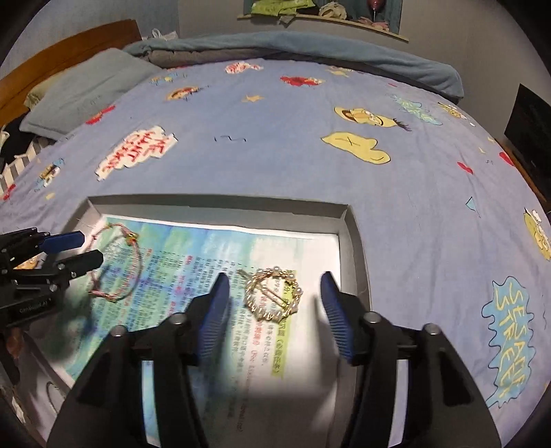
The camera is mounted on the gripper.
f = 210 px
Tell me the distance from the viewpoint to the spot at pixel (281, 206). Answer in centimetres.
About 16.2 cm
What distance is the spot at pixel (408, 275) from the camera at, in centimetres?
About 14.8 cm
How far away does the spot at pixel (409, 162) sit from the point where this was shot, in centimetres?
About 25.1 cm
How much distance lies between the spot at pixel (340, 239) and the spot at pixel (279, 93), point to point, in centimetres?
About 41.3 cm
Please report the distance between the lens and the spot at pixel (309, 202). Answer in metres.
About 0.155 m
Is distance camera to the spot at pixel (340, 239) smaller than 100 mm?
No
